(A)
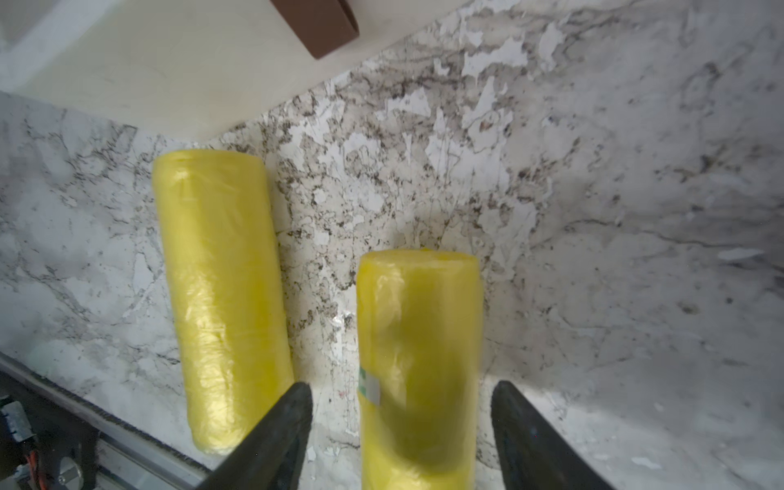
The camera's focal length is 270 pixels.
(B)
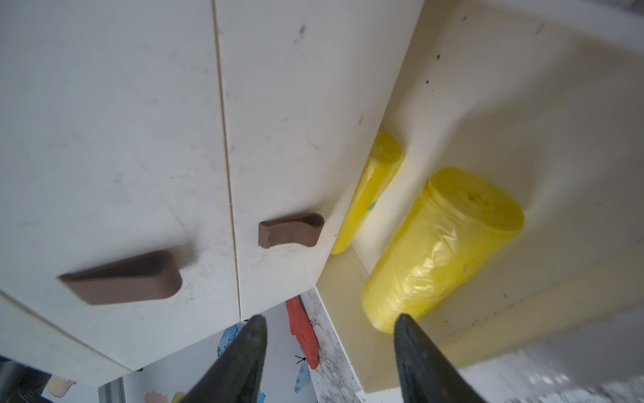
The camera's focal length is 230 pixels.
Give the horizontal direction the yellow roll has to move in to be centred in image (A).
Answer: right
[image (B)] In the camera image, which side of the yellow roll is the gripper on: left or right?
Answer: left
